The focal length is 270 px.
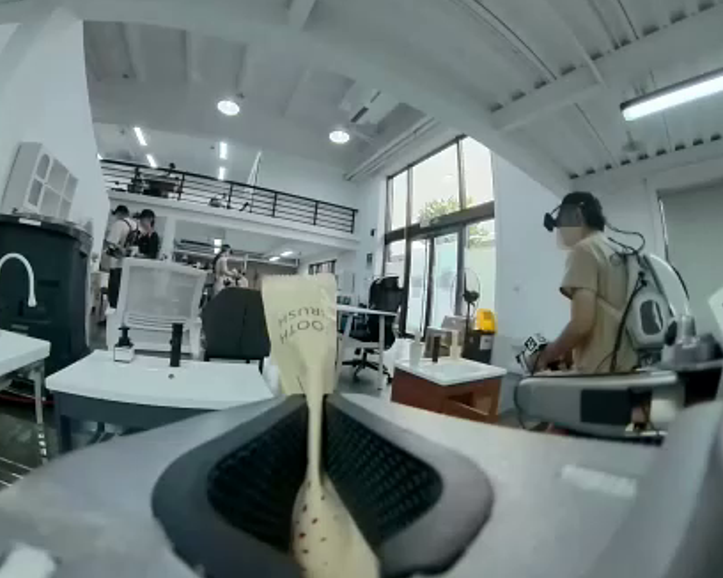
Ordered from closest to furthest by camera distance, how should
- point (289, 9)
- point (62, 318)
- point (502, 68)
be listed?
point (62, 318) < point (289, 9) < point (502, 68)

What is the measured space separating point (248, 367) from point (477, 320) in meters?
3.818

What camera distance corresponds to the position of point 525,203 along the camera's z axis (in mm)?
3682

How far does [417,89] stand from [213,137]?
5.873 m

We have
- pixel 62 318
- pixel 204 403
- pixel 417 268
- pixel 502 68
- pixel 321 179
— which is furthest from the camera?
pixel 321 179

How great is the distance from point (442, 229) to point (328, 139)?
396.8cm

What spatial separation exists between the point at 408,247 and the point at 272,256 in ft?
12.359

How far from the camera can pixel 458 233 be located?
4.958m

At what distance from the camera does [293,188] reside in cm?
660.7

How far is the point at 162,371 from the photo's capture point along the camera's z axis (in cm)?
77.3

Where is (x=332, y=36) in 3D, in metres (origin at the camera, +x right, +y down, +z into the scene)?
(-0.101, -1.508, 1.206)

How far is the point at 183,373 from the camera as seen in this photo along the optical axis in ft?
2.696

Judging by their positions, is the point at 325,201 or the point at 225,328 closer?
the point at 225,328

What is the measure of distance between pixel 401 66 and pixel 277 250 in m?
6.290

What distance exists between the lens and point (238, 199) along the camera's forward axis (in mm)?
6060

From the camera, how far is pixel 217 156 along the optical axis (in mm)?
6000

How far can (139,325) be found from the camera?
107.5 centimetres

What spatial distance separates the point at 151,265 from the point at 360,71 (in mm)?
1703

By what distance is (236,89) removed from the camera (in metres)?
4.880

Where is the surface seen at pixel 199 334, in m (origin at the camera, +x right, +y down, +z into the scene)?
(-0.886, 0.273, 1.312)

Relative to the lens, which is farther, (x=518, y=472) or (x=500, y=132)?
(x=500, y=132)

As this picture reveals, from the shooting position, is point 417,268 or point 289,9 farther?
point 417,268

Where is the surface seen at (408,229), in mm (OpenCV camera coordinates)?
(1075, -1313, 5988)
